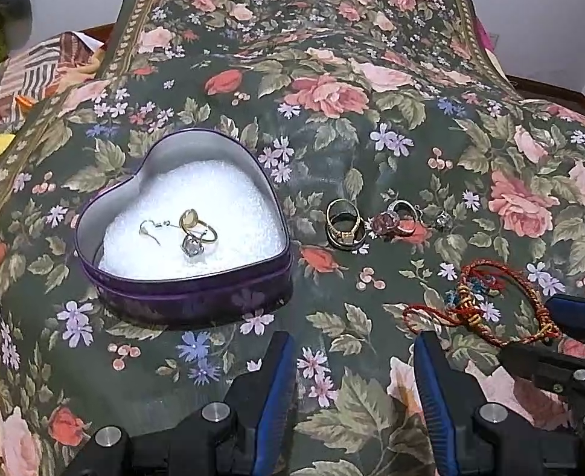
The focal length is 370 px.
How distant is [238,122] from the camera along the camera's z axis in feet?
0.781

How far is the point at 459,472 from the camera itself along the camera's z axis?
59mm

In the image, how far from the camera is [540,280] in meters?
0.189

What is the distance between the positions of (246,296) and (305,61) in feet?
0.683

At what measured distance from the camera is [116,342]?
150mm

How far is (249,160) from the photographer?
7.45 inches

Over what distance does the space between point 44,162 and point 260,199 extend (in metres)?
0.171

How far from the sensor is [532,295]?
0.600ft

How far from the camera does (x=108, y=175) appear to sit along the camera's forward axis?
215 millimetres

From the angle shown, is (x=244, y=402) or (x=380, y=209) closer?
(x=244, y=402)

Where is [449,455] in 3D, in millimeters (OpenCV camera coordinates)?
(32, 47, 64)

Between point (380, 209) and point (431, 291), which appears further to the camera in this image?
point (380, 209)

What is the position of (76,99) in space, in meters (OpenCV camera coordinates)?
(-0.190, -0.116, 0.263)

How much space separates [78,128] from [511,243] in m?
0.316

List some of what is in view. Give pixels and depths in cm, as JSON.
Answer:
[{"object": "heart-shaped tin", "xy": [186, 229], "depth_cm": 16.7}, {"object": "bedspread", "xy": [416, 102], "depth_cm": 25.3}]

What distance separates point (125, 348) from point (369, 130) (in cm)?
18.9

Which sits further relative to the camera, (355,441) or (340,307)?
(340,307)

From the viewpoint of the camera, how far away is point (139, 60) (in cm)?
43.5
